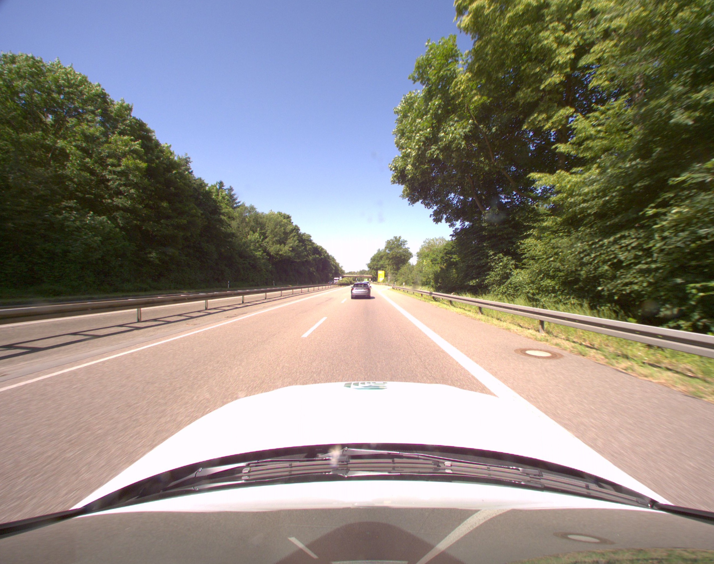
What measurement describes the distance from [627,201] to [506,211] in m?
8.62

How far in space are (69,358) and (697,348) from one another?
11.0m

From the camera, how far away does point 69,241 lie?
21353 millimetres

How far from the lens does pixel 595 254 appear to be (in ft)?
22.4

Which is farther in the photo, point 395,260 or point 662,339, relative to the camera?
point 395,260

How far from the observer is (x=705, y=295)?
4.91 m

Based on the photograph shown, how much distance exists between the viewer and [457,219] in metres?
18.3

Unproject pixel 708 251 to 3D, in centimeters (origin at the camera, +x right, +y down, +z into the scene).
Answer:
(642, -52, 495)

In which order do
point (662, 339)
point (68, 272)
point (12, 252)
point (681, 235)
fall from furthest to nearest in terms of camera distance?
point (68, 272)
point (12, 252)
point (681, 235)
point (662, 339)

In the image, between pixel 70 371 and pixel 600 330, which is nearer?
pixel 70 371

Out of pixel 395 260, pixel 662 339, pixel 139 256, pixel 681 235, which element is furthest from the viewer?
pixel 395 260

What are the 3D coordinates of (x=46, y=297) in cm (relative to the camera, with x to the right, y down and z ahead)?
(-2235, 118, 1891)

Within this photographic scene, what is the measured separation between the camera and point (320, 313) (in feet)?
42.7

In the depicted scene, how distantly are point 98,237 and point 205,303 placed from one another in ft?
60.2

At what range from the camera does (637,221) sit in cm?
618

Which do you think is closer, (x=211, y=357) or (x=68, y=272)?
(x=211, y=357)

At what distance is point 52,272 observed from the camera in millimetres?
20022

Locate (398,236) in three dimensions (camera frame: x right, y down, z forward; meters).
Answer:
(9.58, -11.27, 69.86)

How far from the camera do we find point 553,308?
8.35 metres

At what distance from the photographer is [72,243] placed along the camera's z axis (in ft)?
68.8

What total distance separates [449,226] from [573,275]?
47.5 feet

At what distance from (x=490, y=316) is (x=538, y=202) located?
4458 millimetres

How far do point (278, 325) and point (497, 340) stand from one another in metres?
7.01
